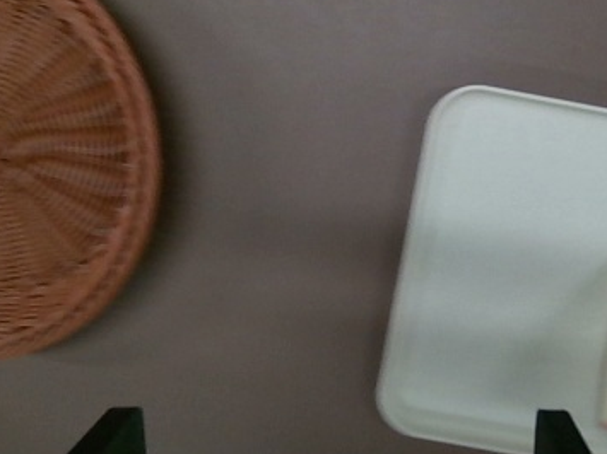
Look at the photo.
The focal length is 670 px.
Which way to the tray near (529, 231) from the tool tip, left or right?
Right.

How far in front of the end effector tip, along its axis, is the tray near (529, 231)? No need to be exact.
Roughly 32cm.

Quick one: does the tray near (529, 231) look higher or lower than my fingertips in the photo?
Higher.

